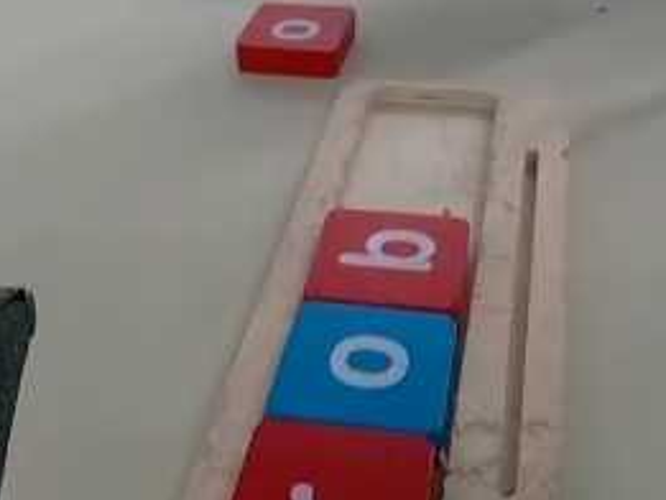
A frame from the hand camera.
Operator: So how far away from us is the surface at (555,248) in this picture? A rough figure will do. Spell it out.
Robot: Twenty-three centimetres.
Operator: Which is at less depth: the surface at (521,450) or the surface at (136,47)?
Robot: The surface at (521,450).
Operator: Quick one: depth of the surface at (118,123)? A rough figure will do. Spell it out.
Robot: Twenty-nine centimetres.
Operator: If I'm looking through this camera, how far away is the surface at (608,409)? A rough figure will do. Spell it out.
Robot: Nineteen centimetres.
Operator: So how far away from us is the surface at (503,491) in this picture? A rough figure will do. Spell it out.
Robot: Seventeen centimetres.
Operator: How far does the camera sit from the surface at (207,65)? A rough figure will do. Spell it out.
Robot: Thirty-two centimetres.
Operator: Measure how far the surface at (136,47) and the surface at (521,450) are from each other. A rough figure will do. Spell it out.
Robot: Twenty-one centimetres.
